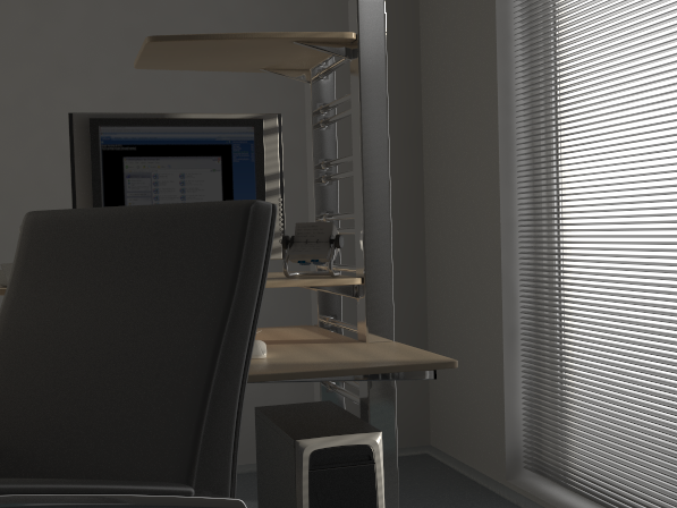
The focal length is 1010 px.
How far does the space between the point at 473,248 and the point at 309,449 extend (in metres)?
1.94

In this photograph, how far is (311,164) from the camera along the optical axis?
2.89 metres

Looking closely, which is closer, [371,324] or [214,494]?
[214,494]

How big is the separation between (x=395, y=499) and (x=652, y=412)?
2.94 feet

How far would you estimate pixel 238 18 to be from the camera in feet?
13.9

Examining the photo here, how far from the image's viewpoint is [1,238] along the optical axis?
3995 mm

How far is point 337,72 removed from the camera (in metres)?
4.34

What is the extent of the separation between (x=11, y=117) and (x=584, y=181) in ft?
7.20

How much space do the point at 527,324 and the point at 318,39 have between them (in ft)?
5.31

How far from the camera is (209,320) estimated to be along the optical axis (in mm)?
1239

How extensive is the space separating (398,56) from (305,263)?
7.01ft

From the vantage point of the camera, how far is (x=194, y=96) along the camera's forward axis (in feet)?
13.7

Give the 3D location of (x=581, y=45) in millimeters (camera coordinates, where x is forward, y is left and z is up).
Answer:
(3250, -793, 680)

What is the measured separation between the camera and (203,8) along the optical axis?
13.7 feet

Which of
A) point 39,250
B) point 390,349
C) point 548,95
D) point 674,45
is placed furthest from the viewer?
point 548,95

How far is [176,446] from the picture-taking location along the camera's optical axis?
120 cm

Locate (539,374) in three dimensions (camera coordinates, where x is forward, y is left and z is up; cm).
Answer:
(357, -72, -43)

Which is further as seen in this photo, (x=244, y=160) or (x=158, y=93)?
(x=158, y=93)

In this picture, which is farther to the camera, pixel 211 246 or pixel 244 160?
pixel 244 160

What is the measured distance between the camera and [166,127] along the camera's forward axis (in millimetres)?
2551

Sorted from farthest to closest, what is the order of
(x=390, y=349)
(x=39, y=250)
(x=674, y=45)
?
(x=674, y=45)
(x=390, y=349)
(x=39, y=250)

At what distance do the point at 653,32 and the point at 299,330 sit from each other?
4.27 ft

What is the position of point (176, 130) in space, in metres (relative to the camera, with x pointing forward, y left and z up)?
(2.56, 0.40, 0.31)
